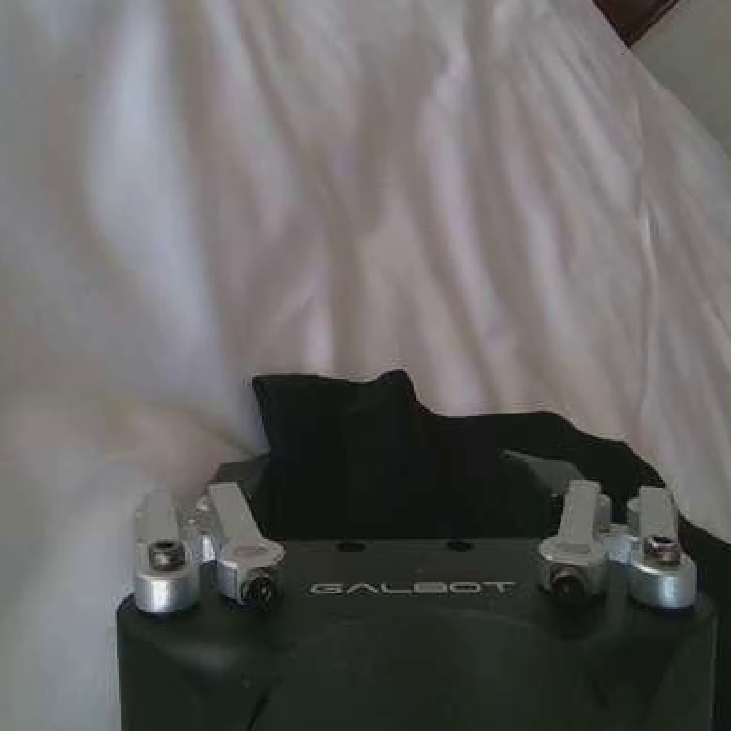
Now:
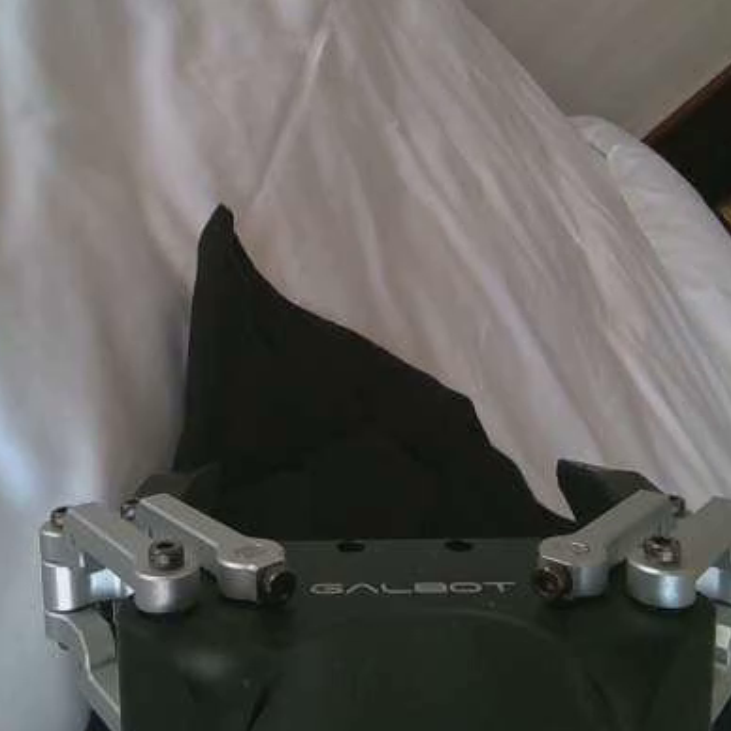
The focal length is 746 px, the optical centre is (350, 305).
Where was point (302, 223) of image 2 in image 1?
[678, 431]
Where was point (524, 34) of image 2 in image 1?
out of view
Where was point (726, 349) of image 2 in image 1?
out of view
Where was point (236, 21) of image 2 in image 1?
[587, 210]
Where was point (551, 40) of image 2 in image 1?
out of view
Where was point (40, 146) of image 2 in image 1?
[509, 369]
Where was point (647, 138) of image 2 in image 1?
out of view
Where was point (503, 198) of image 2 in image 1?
out of view
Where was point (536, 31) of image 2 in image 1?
out of view
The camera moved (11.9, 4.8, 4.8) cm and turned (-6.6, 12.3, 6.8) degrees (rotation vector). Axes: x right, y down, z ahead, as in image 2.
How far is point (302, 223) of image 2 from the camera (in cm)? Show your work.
Match in image 1: (678, 431)
Lens distortion: small
With the camera's turn undone = (678, 431) rotated by (6.6, -12.3, -6.8) degrees = (505, 311)
Parallax in x = 505 - 302 = 203 px
Pixels from centre = 505 - 350 = 155 px
Depth = (focal length × move right - pixels from centre × move ahead) / parallax = (746 × 11.9 - 155 × 4.8) / 203 = (8877.4 - 744) / 203 = 8133.4 / 203 = 40.1 cm
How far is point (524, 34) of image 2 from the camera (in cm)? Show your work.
Match in image 1: out of view, so can't triangulate
Depth by eye ≈ 334.6 cm
